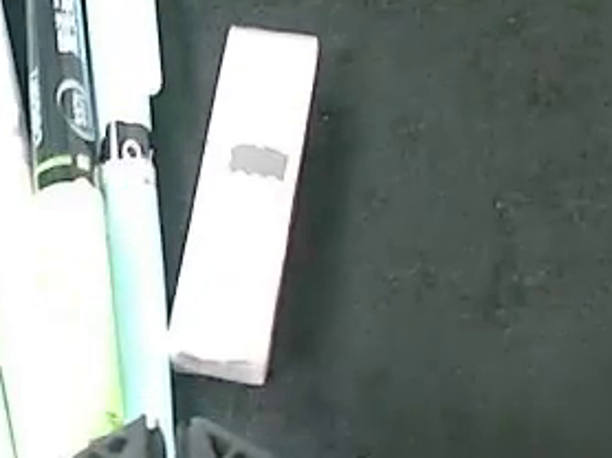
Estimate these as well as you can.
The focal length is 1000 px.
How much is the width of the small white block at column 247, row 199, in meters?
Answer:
0.016 m.
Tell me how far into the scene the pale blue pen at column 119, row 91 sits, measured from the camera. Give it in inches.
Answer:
6.9 in.
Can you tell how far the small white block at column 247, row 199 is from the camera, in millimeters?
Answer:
169 mm.
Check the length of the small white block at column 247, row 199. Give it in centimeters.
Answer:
6.3 cm.
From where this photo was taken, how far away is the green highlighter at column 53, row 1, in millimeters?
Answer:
178 mm.
